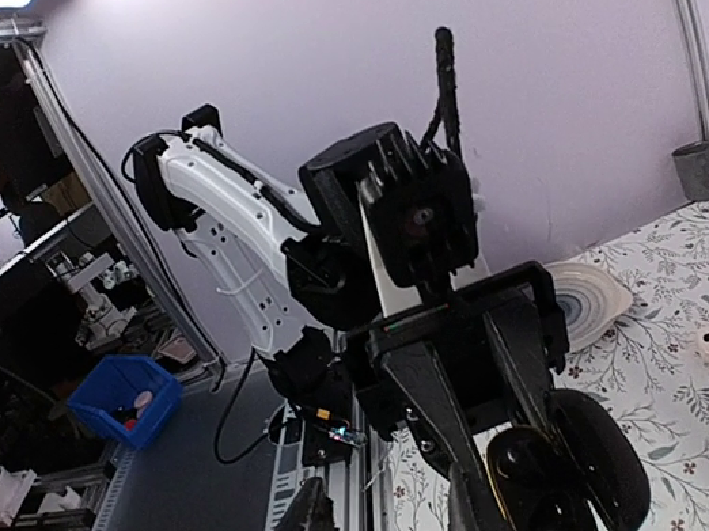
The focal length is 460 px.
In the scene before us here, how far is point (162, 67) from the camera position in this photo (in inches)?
24.76

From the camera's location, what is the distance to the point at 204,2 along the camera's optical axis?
0.585m

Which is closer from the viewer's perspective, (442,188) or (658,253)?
(442,188)

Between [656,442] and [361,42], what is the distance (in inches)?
24.81

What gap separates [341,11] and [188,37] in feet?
0.766

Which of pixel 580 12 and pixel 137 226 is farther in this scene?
pixel 137 226

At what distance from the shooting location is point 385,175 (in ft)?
0.467

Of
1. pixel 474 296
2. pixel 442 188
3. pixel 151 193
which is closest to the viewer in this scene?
pixel 442 188

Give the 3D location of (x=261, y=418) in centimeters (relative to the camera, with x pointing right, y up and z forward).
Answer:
(-14.9, -24.2, 69.8)

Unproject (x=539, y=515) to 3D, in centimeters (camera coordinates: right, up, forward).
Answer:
(5.0, -7.0, 10.9)

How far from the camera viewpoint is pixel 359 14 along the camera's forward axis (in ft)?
1.960

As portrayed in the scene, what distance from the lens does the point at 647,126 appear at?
65.7 centimetres

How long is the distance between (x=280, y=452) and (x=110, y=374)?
0.514 meters

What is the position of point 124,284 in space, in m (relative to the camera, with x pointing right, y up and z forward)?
(-0.706, -0.060, 1.303)

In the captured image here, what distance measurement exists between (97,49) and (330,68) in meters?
0.385

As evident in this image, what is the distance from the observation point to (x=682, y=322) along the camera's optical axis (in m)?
0.473

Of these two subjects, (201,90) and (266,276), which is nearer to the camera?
(266,276)

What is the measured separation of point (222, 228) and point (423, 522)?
0.383 m

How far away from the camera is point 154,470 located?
27.28 inches

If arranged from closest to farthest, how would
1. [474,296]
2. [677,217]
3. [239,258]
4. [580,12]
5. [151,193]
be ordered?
[474,296] → [151,193] → [239,258] → [580,12] → [677,217]

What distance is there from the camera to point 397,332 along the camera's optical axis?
7.59 inches

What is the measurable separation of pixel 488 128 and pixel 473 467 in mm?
624

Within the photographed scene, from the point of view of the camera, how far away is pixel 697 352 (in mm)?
428
